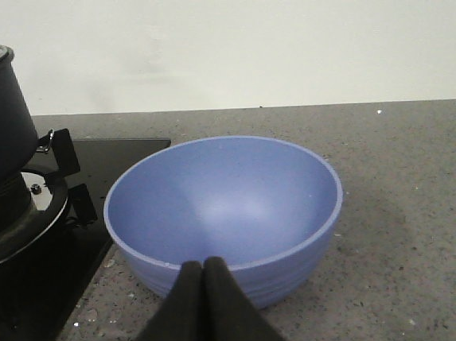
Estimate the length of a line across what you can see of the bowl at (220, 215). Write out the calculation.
Physical size ≈ 13.5 cm
Edges: (105, 204), (332, 230)
Size in pixels = √((332 - 105)² + (230 - 204)²) = 228 px
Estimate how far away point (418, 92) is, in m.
0.511
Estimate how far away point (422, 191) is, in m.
0.340
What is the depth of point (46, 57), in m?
0.575
